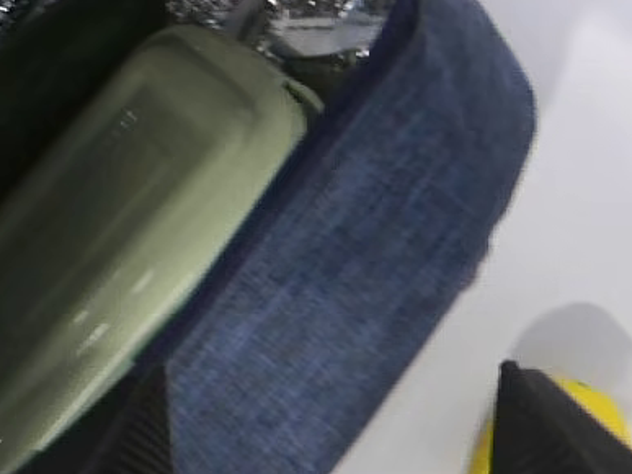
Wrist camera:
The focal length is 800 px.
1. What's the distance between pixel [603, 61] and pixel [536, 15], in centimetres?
3.1 cm.
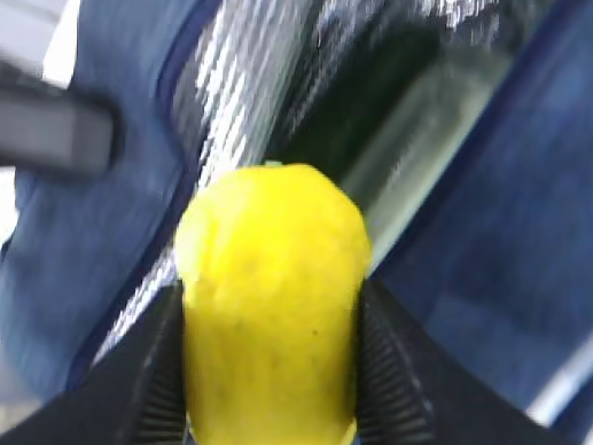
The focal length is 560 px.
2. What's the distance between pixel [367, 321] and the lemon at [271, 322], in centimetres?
1.8 cm.
